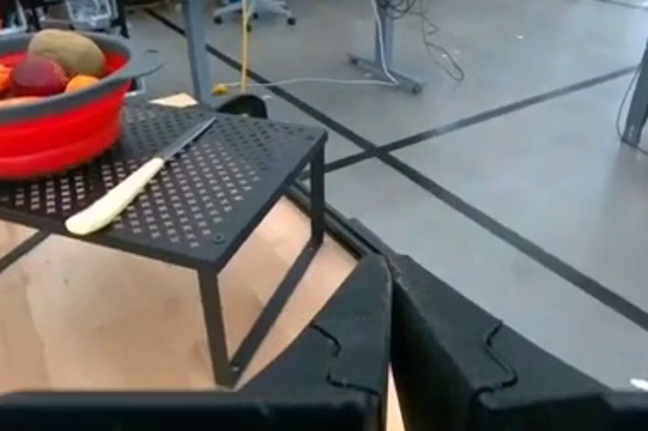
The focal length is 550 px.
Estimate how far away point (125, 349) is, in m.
0.483
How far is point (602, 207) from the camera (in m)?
2.181
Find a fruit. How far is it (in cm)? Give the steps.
Position in the image: (36, 65)
Endpoints: (12, 76), (67, 76)
Apparent span = 67 - 12 = 55 px
True span ≈ 4.5 cm
Distance from the camera = focal length · true span / apparent span = 550 · 4.5 / 55 = 45.0 cm
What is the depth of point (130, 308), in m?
0.526
